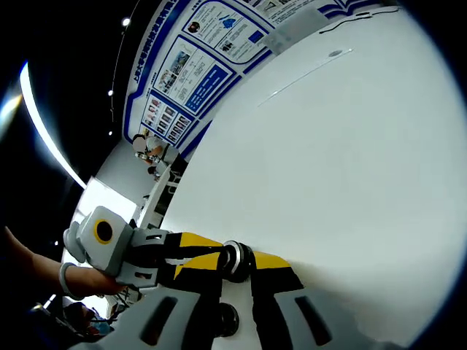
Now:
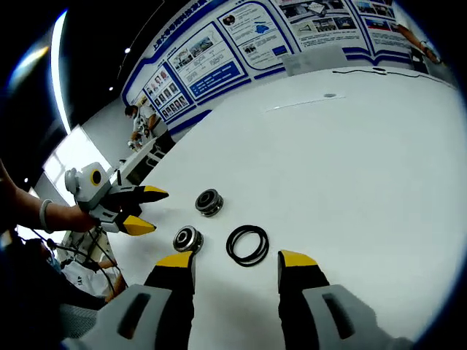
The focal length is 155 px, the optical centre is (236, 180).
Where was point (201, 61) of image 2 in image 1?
[185, 76]
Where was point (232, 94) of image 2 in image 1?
[229, 96]
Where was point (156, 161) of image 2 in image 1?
[175, 188]
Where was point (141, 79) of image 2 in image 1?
[136, 113]
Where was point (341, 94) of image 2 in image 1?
[345, 49]
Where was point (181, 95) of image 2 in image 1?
[180, 115]
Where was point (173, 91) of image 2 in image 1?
[171, 114]
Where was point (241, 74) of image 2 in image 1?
[229, 73]
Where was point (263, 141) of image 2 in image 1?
[281, 139]
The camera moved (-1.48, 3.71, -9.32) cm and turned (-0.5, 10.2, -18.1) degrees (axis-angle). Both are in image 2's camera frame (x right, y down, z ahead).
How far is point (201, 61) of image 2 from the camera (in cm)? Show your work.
Same point in image 1: (185, 76)
Lens distortion: too large to triangulate
Estimated depth ≈ 187.7 cm
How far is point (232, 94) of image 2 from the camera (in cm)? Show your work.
Same point in image 1: (229, 96)
Lens distortion: too large to triangulate
Estimated depth ≈ 221.7 cm
